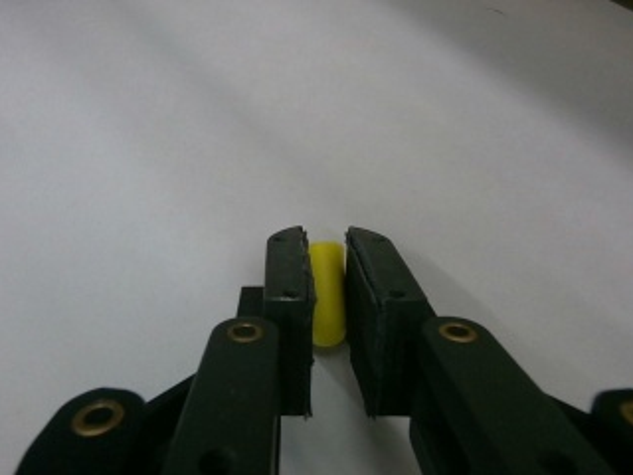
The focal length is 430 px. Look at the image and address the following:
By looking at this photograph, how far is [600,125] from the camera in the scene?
139 millimetres

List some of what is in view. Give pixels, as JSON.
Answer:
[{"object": "small yellow cylinder", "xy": [325, 291]}]

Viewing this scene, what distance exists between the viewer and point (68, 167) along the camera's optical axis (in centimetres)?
13.1

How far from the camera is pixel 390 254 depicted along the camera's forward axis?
85 mm

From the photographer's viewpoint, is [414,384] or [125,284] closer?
[414,384]

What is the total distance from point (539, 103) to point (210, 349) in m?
0.133

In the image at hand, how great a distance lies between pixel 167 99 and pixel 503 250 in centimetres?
11.6

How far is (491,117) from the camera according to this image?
14.0cm

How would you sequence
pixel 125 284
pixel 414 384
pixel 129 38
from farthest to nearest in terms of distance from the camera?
1. pixel 129 38
2. pixel 125 284
3. pixel 414 384

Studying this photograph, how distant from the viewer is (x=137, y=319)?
0.355 ft

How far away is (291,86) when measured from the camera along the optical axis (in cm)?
14.7

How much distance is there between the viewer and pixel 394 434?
0.098 m

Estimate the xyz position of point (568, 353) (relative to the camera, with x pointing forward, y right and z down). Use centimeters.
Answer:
(10.6, 6.0, 2.8)

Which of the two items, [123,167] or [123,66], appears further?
[123,66]

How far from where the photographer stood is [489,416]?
0.170ft

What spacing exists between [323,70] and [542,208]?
0.083m

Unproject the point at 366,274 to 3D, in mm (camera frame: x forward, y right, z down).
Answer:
(80, 9, 7)

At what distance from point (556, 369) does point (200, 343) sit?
8.5cm
